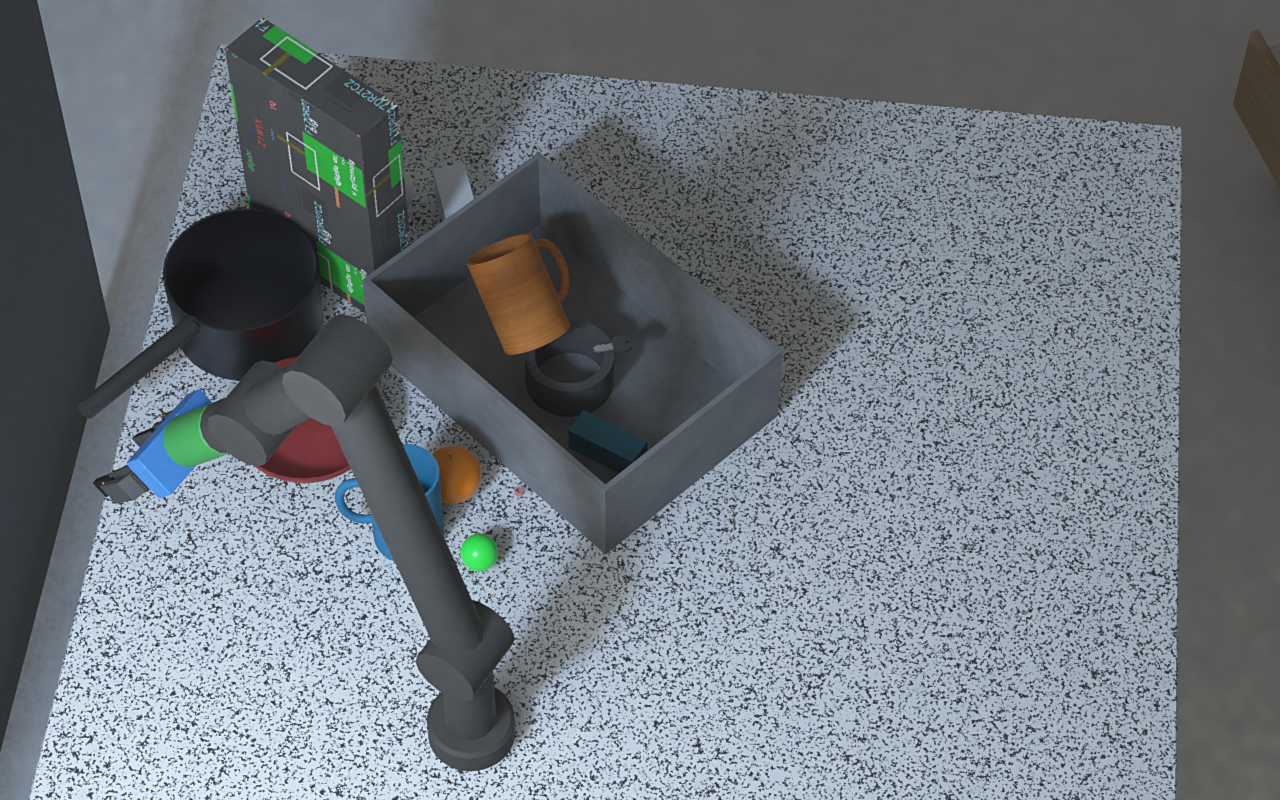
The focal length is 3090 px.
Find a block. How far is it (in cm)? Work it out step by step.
Location: (605, 442)
Endpoints: (571, 426), (636, 458)
Span in pixels = √((636 − 571)² + (458 − 426)²) = 72 px
Physical span ≈ 8.0 cm
Distance from the camera = focal length × physical span / span in pixels = 3090 × 8.0 / 72 = 343.3 cm
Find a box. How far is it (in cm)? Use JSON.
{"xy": [320, 154], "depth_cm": 327.2}
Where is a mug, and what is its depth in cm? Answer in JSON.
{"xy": [521, 292], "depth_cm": 329.3}
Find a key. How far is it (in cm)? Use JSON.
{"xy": [616, 345], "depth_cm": 336.4}
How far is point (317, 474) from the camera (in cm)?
331.8
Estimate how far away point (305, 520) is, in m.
3.295
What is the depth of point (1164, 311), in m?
3.464
